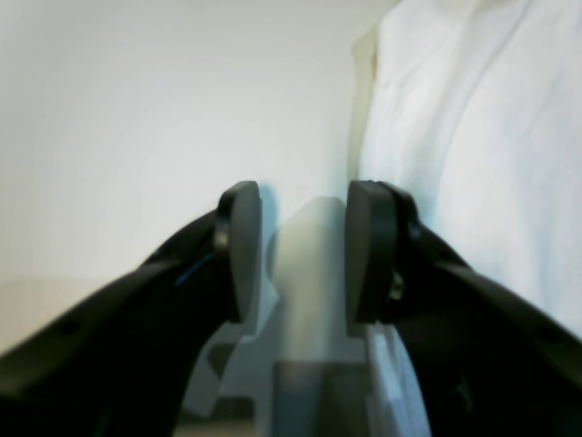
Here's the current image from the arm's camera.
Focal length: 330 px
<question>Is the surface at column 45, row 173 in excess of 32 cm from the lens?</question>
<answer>No.</answer>
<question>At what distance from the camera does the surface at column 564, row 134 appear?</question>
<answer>15 cm from the camera.</answer>
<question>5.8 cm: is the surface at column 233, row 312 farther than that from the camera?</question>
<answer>Yes.</answer>
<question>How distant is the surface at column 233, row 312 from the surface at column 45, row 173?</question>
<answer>That's roughly 11 cm.</answer>
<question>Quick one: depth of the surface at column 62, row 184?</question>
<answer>It's roughly 15 cm from the lens.</answer>
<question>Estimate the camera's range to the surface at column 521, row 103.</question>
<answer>15 cm or so.</answer>
